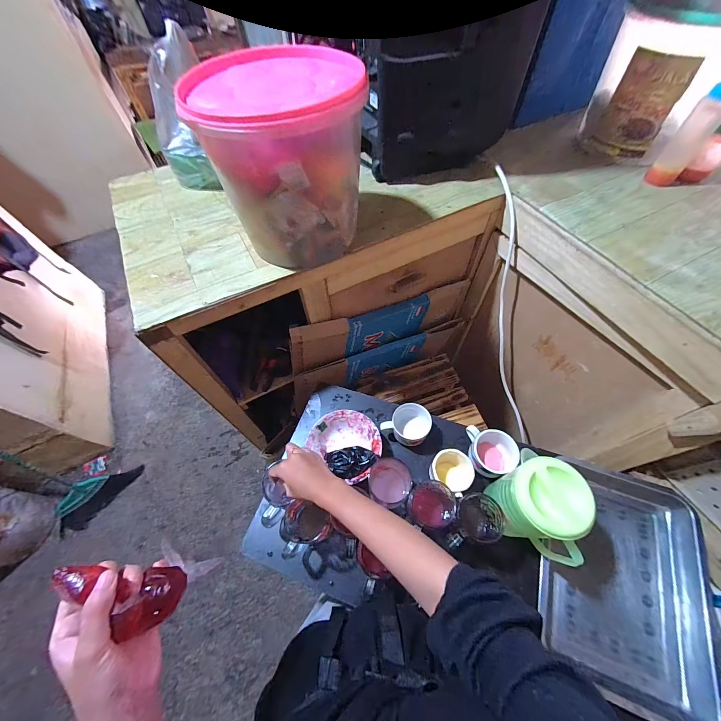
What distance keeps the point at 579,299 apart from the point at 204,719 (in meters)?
1.685

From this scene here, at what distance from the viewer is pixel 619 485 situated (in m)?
0.619

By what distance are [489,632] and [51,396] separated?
5.591 ft

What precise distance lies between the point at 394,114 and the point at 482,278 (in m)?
0.455

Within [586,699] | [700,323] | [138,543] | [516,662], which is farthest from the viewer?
[138,543]

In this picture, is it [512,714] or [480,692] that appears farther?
[480,692]

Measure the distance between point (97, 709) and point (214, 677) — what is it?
48.37 inches

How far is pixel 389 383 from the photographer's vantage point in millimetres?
897

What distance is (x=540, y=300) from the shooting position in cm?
73.5

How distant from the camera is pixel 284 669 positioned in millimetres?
473

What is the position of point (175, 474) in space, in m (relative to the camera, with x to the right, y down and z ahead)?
(-0.838, 0.514, 1.373)

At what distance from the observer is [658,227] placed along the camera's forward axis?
0.601m

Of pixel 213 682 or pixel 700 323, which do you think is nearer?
pixel 700 323

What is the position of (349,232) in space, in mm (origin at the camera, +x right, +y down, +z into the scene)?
(-20, -237, 563)

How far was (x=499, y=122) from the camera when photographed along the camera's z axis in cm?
66.8

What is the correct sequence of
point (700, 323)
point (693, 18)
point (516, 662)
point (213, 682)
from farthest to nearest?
point (213, 682) > point (693, 18) > point (700, 323) > point (516, 662)

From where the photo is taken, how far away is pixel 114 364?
1738 mm

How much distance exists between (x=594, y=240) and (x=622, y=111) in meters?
0.359

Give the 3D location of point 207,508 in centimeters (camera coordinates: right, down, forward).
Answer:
(-65.6, 63.3, 129.8)

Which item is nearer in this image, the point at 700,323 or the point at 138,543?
the point at 700,323

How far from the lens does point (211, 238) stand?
626 mm

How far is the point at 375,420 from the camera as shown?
72.3 centimetres

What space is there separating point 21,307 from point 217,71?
4.816 feet
